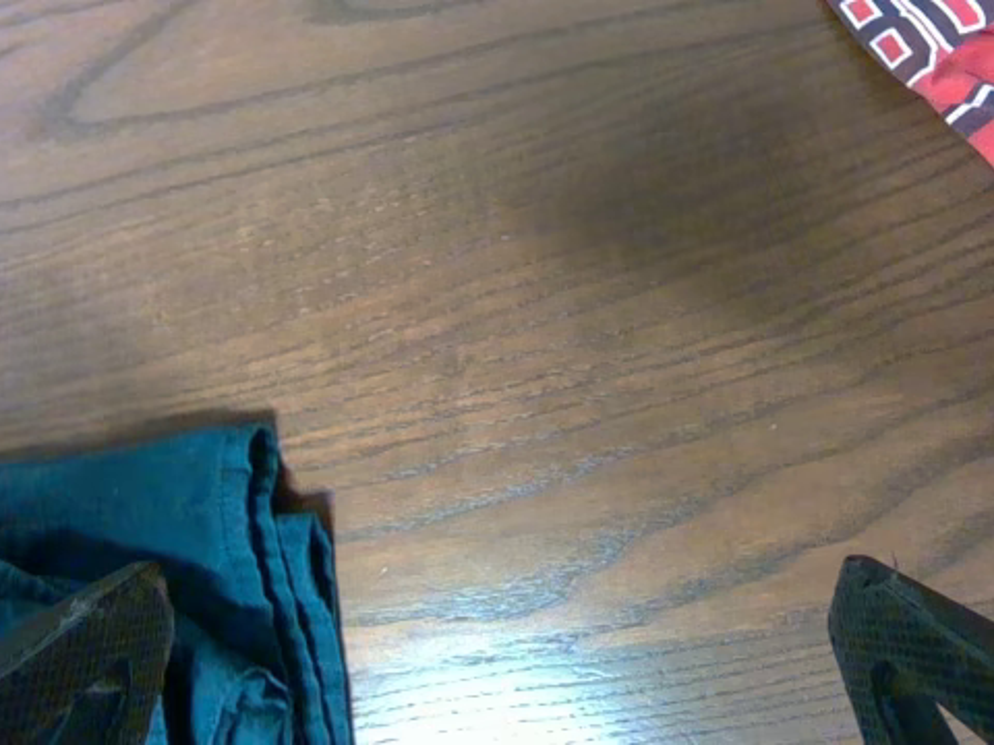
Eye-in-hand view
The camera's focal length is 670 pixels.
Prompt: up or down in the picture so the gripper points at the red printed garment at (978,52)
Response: up

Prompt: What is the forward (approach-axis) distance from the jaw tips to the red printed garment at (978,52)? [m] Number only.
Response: 0.147

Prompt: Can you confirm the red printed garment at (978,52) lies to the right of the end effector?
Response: yes

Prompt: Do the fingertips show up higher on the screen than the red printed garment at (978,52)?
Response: no

